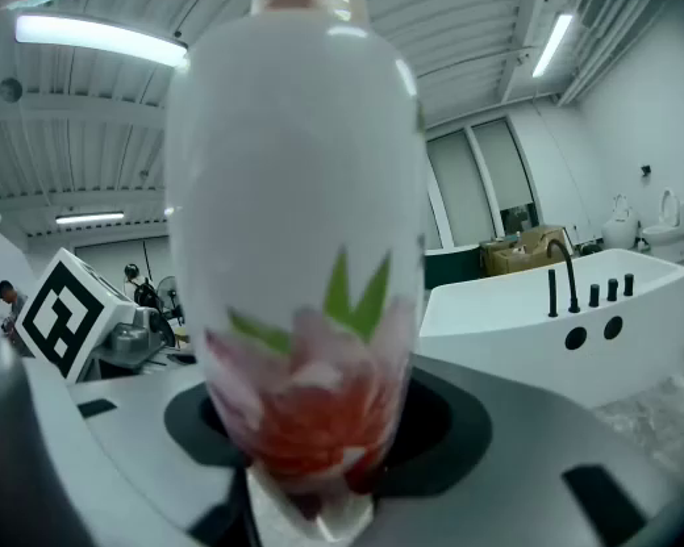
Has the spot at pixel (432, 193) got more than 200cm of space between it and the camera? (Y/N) Y.
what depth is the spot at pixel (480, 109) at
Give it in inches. Maybe 95.0in.
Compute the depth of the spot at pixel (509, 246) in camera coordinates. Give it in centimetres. 239.9cm.
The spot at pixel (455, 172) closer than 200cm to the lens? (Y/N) N.
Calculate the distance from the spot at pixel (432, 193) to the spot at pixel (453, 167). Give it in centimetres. About 65.3cm, straight-line.
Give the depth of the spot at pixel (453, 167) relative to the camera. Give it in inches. Around 126.4in.
